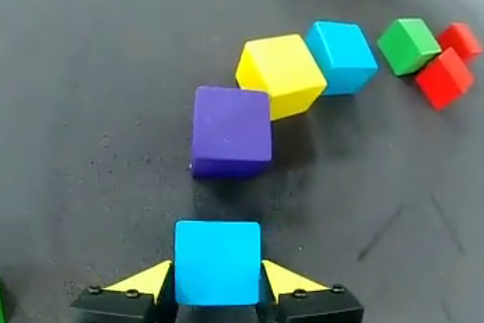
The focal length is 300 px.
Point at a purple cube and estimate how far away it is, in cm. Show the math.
Position in the image: (230, 129)
Opposite edges: (192, 132), (272, 132)
Size in pixels = 272 − 192 = 80 px
Real size ≈ 3.0 cm
Depth = focal length × real size / size in pixels = 300 × 3.0 / 80 = 11.2 cm
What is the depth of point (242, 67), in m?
0.139
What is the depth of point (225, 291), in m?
0.093
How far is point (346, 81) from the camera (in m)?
0.148
